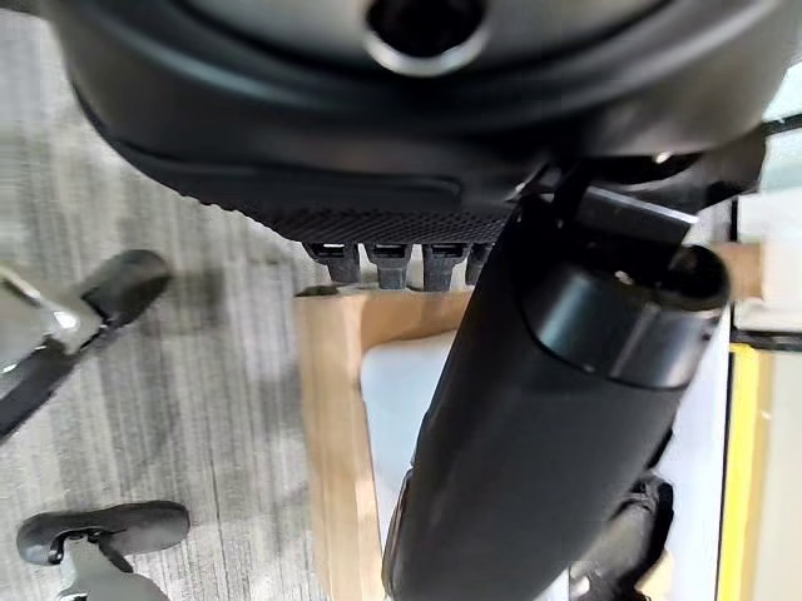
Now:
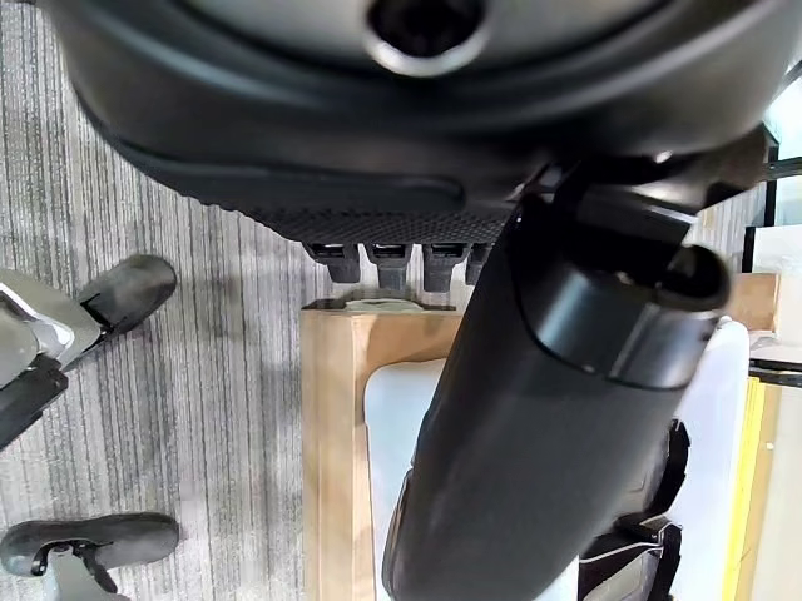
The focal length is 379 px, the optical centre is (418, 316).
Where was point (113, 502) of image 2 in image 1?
[124, 492]
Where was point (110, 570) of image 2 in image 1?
[126, 556]
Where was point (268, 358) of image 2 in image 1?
[265, 347]
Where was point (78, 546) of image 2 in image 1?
[93, 534]
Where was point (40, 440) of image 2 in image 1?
[49, 434]
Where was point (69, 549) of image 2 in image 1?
[84, 536]
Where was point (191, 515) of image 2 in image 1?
[200, 502]
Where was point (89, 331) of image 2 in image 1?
[91, 320]
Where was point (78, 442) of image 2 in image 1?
[85, 435]
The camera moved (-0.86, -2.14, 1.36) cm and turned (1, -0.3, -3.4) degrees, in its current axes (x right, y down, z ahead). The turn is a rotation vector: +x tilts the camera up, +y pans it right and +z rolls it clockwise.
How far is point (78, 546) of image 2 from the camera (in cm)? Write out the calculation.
Same point in image 1: (93, 534)
Lens distortion: small
With the camera's turn undone = (93, 534) rotated by (-1, 0.3, 3.4) degrees = (81, 522)
Shift in y = 522 - 546 = -24 px
Pixels from centre = 522 - 316 = 206 px
Depth = (focal length * move down - pixels from centre * move ahead) / shift = (379 * (-2.14) - 206 * 1.36) / (-24) = (-811.06 - 280.16) / (-24) = -1091.22 / (-24) = 45.5 cm
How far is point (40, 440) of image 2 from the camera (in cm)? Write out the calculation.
Same point in image 1: (49, 434)
Lens distortion: small
With the camera's turn undone = (49, 434) rotated by (-1, 0.3, 3.4) degrees = (44, 419)
Shift in y = 419 - 440 = -21 px
Pixels from centre = 419 - 316 = 103 px
Depth = (focal length * move down - pixels from centre * move ahead) / shift = (379 * (-2.14) - 103 * 1.36) / (-21) = (-811.06 - 140.08) / (-21) = -951.14 / (-21) = 45.3 cm
